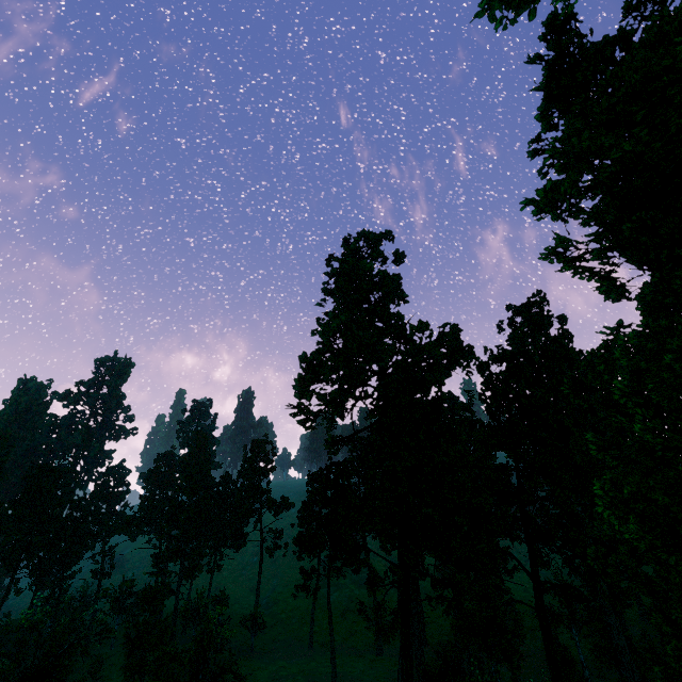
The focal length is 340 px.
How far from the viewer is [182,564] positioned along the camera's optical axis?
2288 inches

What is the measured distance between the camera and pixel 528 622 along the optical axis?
5497 cm

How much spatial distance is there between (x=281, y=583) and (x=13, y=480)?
6398cm

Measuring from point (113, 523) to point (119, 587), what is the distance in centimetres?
1014

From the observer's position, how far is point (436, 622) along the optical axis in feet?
183

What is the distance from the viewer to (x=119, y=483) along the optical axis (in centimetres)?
6906

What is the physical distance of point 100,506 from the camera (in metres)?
64.7

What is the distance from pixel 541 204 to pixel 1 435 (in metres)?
92.8

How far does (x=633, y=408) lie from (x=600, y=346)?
704 centimetres

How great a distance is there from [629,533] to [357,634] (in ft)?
203

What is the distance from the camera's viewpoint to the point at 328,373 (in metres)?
35.4

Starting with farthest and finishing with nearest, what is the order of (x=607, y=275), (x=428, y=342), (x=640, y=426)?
(x=428, y=342)
(x=607, y=275)
(x=640, y=426)

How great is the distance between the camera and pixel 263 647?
49.7 metres

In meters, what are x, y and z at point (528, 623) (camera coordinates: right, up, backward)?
(29.98, -45.35, -54.66)

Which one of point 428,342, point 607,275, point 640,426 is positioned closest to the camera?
point 640,426

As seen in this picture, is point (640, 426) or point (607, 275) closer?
point (640, 426)

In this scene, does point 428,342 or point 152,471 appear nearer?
point 428,342

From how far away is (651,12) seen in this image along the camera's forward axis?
1359 cm

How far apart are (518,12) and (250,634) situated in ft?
238

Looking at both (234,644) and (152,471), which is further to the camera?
(152,471)

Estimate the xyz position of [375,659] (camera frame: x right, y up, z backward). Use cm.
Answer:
(465, -4271, -4578)

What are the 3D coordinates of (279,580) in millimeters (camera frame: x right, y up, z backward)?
(-12982, -50688, -72250)

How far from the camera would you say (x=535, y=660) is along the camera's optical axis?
1748 inches
